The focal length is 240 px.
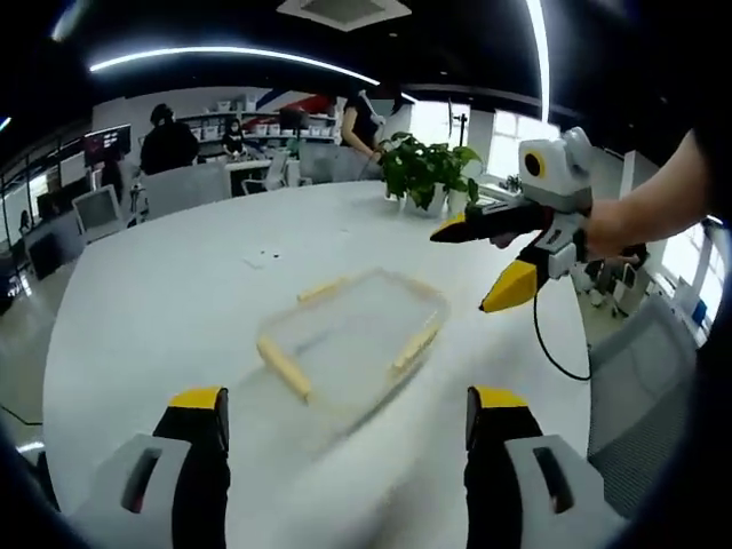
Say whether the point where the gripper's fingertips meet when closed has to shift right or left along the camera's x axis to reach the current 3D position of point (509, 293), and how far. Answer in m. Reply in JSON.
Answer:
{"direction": "right", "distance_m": 0.107}

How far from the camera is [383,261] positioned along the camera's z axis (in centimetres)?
46.3

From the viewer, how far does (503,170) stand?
4.41 metres

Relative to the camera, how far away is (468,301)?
1.213 ft

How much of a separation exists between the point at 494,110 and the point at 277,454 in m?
6.34

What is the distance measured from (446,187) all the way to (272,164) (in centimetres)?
255.7

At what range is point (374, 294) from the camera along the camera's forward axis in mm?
364

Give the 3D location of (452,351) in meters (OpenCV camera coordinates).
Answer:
(0.113, 0.091, 0.270)

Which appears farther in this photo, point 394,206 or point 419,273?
point 394,206

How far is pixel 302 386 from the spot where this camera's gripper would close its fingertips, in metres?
0.04

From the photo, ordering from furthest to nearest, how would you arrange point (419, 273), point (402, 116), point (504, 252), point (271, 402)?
point (402, 116) → point (504, 252) → point (419, 273) → point (271, 402)

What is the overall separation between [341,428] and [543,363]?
0.28 m

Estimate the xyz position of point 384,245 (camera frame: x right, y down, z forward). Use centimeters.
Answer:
(5.6, -6.9, 53.4)

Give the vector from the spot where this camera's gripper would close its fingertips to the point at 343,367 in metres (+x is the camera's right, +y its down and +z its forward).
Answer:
(-0.014, 0.045, 0.117)

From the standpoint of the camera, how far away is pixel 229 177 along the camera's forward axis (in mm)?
2340

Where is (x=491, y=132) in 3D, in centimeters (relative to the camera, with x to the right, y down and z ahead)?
(303.0, -332.4, 424.6)

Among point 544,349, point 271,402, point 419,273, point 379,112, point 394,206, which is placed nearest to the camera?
point 271,402

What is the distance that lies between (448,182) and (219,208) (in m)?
0.80

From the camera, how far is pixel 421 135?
16.455 ft

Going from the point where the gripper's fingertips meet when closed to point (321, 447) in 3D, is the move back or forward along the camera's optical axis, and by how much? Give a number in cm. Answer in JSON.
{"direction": "forward", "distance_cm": 3.7}

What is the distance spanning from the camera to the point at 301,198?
34.51 inches

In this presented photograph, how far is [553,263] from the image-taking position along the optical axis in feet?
0.46

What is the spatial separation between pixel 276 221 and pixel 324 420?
55.5 cm

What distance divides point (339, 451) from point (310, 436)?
0.090 feet

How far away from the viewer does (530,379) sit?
227 millimetres

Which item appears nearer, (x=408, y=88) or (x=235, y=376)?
(x=235, y=376)

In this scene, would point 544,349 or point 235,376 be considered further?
point 544,349
